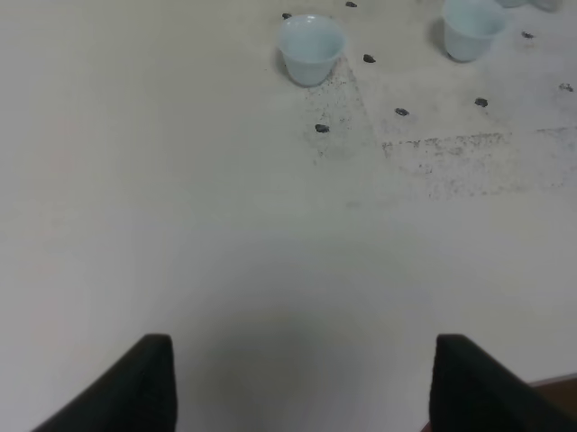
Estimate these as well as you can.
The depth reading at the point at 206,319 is 0.349 m.
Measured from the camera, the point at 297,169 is 0.417 m away.
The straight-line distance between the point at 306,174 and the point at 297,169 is 0.009 m.
